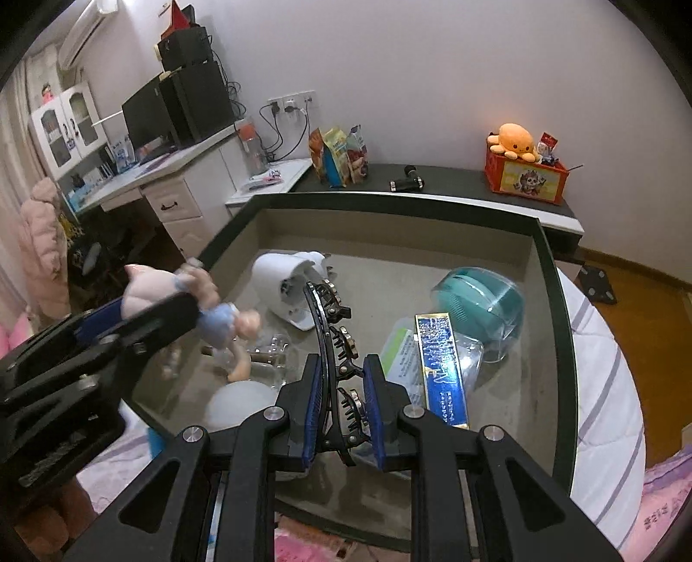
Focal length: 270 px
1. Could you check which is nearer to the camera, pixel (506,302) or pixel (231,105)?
pixel (506,302)
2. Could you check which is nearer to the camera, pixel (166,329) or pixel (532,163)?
pixel (166,329)
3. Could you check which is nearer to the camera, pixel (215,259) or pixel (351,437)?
pixel (351,437)
